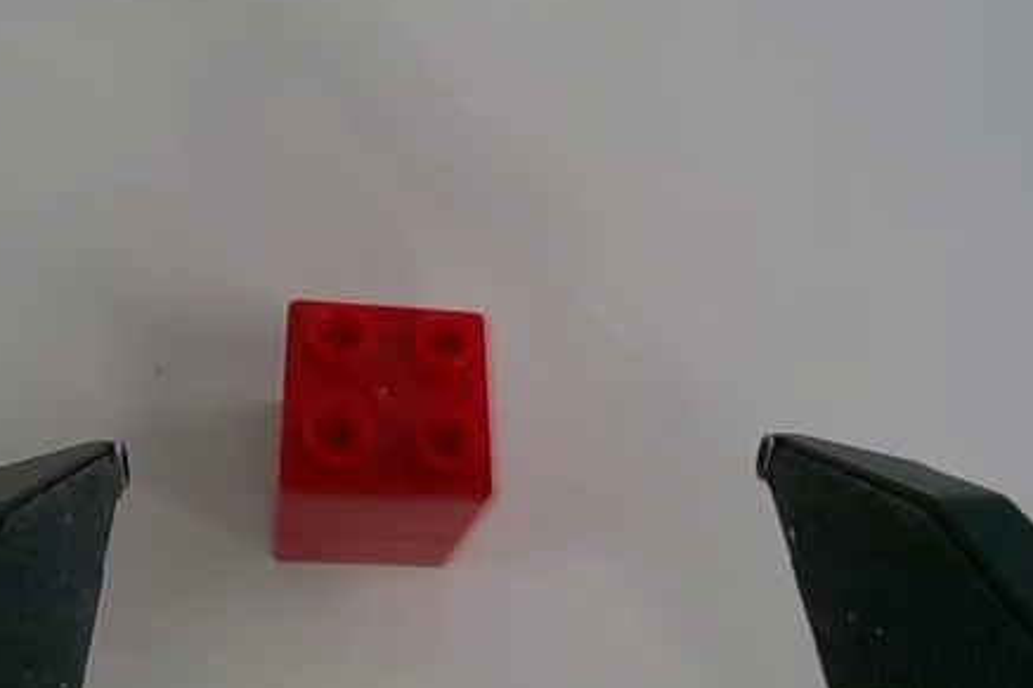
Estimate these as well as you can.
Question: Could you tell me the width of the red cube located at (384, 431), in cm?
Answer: The red cube located at (384, 431): about 2.9 cm.

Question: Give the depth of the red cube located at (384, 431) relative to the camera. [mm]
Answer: Approximately 127 mm.

